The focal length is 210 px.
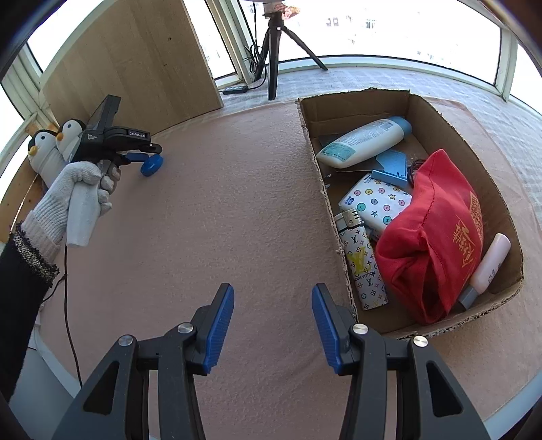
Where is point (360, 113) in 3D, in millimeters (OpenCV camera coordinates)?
(117, -159, 222)

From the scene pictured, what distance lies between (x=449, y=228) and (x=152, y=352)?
0.161 metres

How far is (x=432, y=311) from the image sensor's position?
0.356ft

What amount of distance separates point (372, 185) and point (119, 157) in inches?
14.38

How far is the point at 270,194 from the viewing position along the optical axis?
9.31 inches

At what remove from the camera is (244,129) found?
0.315m

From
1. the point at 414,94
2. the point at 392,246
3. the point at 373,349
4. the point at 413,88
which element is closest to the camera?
the point at 373,349

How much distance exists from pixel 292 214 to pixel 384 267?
0.124m

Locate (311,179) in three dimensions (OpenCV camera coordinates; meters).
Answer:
(0.045, -0.064, 0.232)

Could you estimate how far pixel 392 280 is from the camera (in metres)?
0.103

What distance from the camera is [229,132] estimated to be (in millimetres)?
322

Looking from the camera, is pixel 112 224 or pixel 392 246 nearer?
pixel 392 246

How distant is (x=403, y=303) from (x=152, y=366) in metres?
0.146

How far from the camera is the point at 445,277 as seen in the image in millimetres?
90

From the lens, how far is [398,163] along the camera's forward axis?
0.185m

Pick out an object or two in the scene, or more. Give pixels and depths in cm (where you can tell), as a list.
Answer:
- cardboard box (339,257): 12.0 cm
- white bottle (363,137): 17.9 cm
- black tripod (276,44)
- red pouch (434,237): 9.0 cm
- disc (152,165): 32.5 cm

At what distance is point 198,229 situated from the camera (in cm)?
24.1

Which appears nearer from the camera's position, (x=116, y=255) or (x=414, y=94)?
(x=414, y=94)
